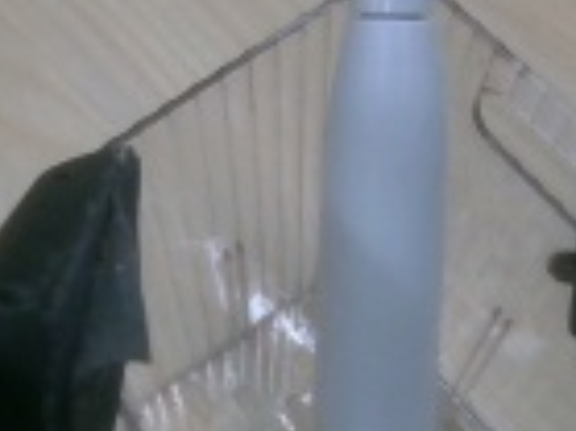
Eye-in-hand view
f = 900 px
From the camera's viewpoint, is the spot at <544, 246> closer in than the spot @ <391, 72>?
no
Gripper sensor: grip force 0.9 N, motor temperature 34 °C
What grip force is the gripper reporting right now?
The gripper is reporting a grip force of 0.9 N.
From the camera, how far is the container @ <229, 142>?
18.2 centimeters
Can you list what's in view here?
I can see a pale grey-blue bottle, a clear ribbed bin, a dark object on the left, a small dark object at the right edge and a light wood-look surface.
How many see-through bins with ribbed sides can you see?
There is one see-through bin.
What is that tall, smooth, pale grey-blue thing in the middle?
A bottle
